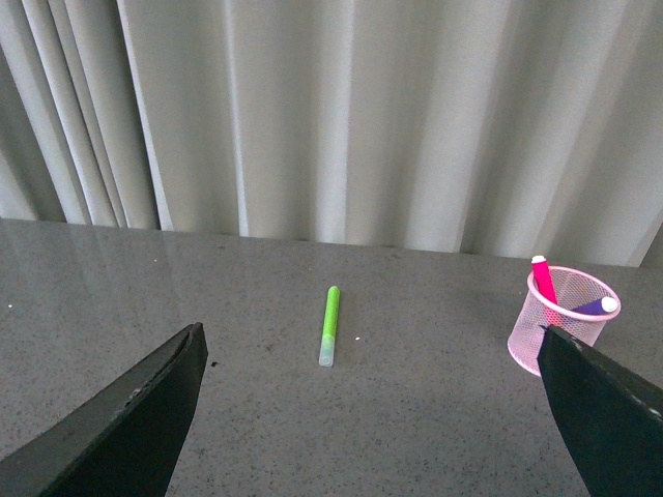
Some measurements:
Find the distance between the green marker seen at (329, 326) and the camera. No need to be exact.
50 centimeters

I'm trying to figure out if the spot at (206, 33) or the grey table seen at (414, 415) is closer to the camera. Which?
the grey table seen at (414, 415)

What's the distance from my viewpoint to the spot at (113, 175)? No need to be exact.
65 centimeters

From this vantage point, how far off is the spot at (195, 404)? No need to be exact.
9 centimeters

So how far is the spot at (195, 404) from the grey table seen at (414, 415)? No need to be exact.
35 centimeters

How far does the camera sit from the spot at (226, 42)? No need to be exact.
54 centimeters

